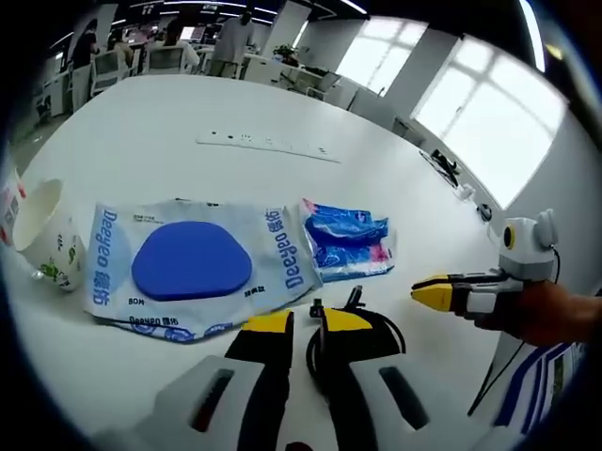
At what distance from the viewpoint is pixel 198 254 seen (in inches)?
6.10

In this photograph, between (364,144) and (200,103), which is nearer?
(200,103)

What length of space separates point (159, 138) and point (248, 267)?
0.911ft

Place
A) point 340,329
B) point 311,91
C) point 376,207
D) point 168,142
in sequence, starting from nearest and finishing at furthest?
1. point 340,329
2. point 168,142
3. point 376,207
4. point 311,91

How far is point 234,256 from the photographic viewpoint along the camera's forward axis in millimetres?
170

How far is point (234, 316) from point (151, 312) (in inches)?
2.75

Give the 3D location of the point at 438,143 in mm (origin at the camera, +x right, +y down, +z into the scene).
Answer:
(1606, -975, 1887)

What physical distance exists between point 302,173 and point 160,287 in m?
0.27

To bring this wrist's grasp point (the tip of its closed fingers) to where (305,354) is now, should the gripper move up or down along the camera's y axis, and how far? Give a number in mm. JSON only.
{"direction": "down", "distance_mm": 64}

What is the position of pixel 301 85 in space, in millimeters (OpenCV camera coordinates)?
(-82, -2210, 2624)

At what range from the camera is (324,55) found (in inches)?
137.16

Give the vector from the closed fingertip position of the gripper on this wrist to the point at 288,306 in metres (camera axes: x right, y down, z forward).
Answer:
(-0.014, 0.026, 0.048)

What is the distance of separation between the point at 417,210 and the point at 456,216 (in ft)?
1.18

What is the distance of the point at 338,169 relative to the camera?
389 millimetres

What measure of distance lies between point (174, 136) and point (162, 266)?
0.817 ft

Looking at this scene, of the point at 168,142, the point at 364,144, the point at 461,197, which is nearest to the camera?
the point at 168,142

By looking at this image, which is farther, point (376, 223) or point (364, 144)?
point (364, 144)

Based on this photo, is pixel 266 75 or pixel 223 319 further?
pixel 266 75

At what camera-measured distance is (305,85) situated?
259.9 cm

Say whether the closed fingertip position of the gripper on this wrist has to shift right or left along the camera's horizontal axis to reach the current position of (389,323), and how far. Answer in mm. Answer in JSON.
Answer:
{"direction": "right", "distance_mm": 97}

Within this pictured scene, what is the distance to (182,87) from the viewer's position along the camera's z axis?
0.42 meters

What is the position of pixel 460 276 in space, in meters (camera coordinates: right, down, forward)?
(0.187, 0.065, 0.183)

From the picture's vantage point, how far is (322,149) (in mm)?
425

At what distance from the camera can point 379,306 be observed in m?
0.21

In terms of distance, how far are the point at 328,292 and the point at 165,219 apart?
18.3 centimetres

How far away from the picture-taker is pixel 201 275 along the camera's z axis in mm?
145

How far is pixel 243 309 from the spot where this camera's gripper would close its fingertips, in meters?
0.06
